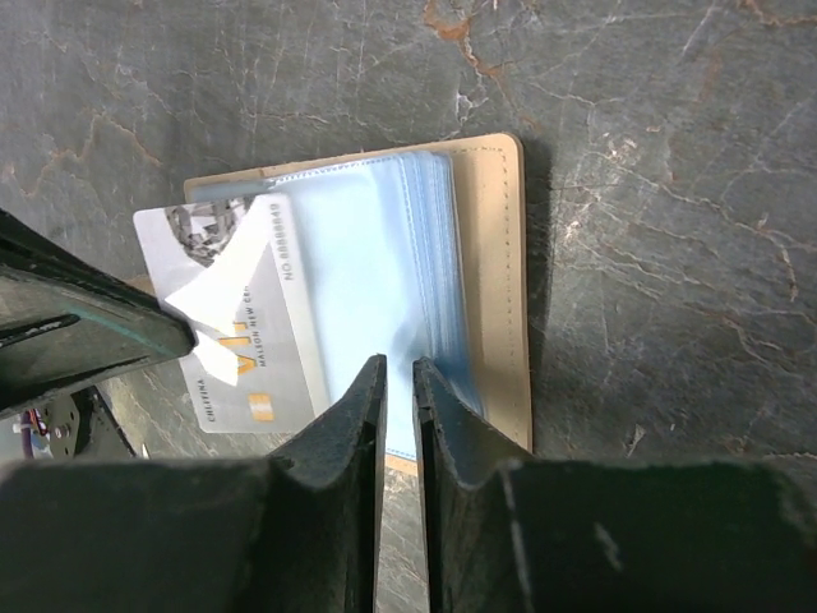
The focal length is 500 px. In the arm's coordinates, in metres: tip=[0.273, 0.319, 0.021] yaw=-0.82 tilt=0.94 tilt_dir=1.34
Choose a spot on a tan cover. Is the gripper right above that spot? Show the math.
Tan cover: pixel (489, 173)
Spot straight below the gripper: (407, 364)
Error right in the picture ≈ 0.027 m
Error up in the picture ≈ 0.054 m
Picture right, in the arm's axes = (cos(yaw), sin(yaw)) = (cos(-0.82), sin(-0.82)) = (0.682, -0.731)
Picture up, in the arm's axes = (-sin(yaw), cos(yaw)) = (0.731, 0.682)
Move = error right × picture right + error up × picture up = 0.027 × (0.682, -0.731) + 0.054 × (0.731, 0.682) = (0.058, 0.017) m
New position = tip + move = (0.273, 0.319) + (0.058, 0.017) = (0.331, 0.336) m
Distance to move = √(0.058² + 0.017²) = 0.060 m
Lined up (within 0.02 m)? 0.060 ≥ 0.02, so no
